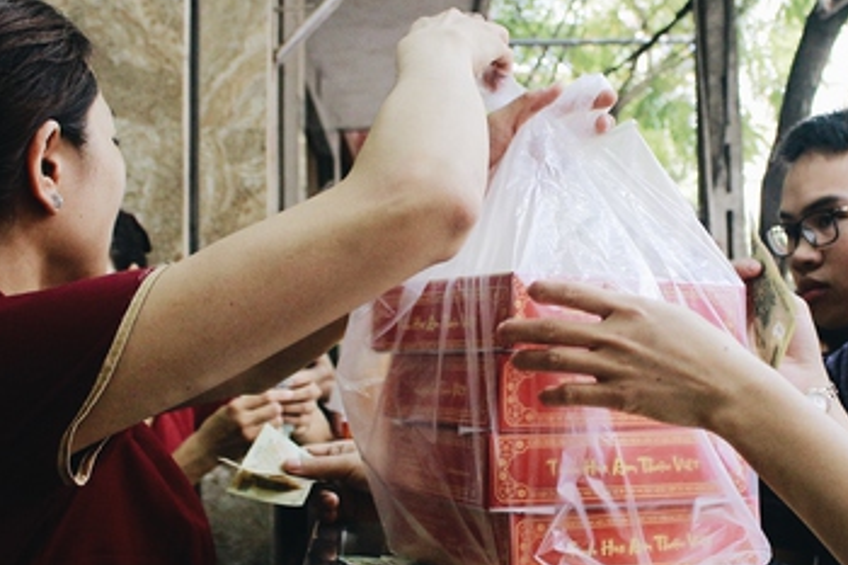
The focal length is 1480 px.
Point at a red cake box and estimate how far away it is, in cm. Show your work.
Pixel: (575, 539)
Endpoints: (386, 534), (769, 549)
Span in the image = sqrt((769 - 386)**2 + (549 - 534)**2) = 383 px
Physical span ~ 27.3 cm
Distance from the camera = focal length * physical span / span in the image = 1480 * 27.3 / 383 = 105.5 cm
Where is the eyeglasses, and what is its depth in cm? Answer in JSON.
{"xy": [810, 229], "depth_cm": 197.4}
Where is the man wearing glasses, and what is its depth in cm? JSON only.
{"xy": [824, 284], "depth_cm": 197.9}
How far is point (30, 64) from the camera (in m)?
1.06
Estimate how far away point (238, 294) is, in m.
0.94
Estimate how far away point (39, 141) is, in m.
1.07
